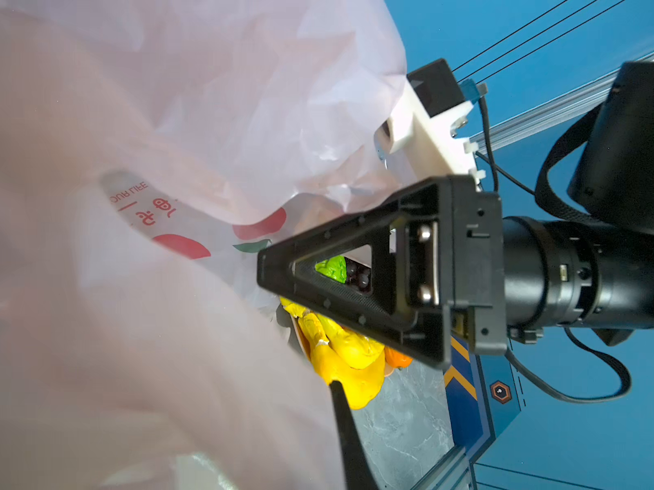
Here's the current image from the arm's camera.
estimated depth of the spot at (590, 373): 22.7 in.
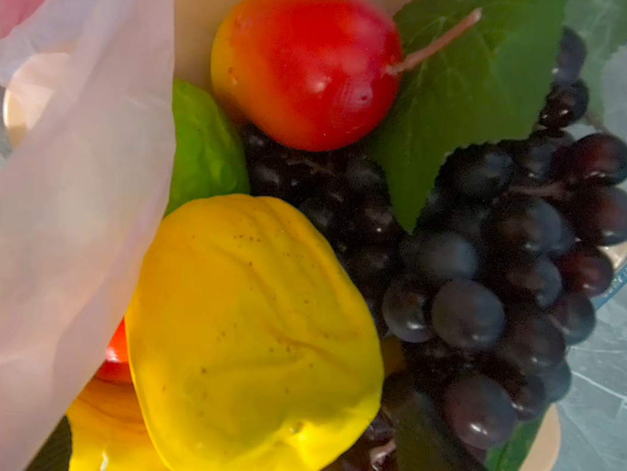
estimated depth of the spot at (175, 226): 4.3 in.
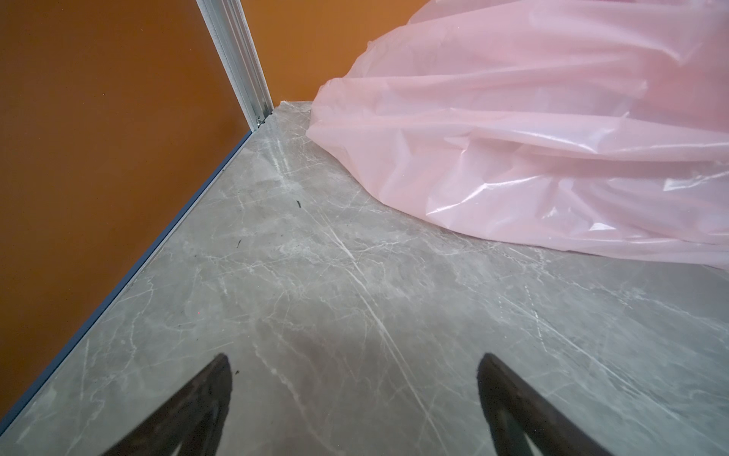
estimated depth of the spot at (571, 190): 6.9 in.
